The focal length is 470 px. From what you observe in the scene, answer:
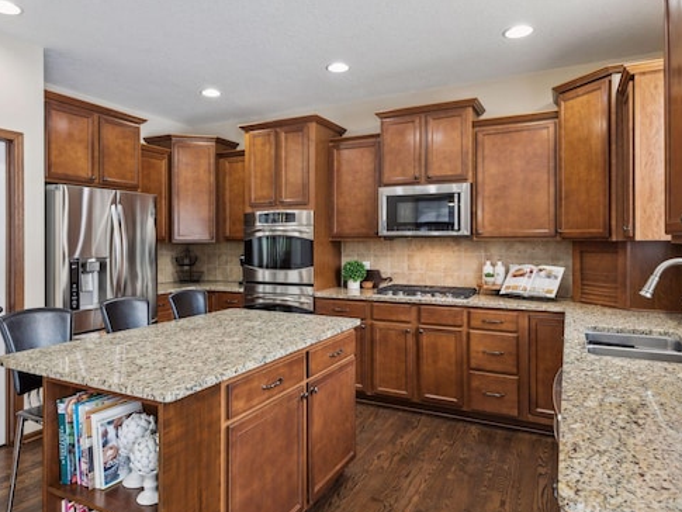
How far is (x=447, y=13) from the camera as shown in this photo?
2822mm

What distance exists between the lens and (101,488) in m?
1.61

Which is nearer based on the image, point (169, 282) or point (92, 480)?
point (92, 480)

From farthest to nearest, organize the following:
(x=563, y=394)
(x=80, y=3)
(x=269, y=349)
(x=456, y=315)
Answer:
(x=456, y=315), (x=80, y=3), (x=269, y=349), (x=563, y=394)

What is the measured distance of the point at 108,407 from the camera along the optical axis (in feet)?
5.31

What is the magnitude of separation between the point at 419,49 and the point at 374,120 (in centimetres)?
121

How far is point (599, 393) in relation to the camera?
152 cm

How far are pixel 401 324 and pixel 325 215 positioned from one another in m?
1.24

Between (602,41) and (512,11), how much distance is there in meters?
0.89

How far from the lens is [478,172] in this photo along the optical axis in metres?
3.84

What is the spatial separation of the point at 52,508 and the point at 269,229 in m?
2.88

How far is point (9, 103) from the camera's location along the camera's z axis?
2909 mm

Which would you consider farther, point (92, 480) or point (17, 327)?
point (17, 327)

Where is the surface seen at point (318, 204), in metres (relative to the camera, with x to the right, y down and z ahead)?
(-0.21, -0.46, 4.24)

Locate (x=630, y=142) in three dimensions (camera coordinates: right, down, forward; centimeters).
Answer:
(165, -65, 282)

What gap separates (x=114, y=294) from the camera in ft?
11.4

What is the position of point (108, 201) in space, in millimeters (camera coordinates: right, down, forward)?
(-1762, -410, 3440)

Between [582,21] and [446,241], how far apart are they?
192 centimetres

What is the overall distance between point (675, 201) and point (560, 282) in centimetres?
234

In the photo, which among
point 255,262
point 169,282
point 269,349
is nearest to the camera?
point 269,349

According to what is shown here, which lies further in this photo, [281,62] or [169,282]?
[169,282]

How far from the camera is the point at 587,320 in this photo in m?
2.86

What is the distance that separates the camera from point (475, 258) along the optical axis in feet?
13.7
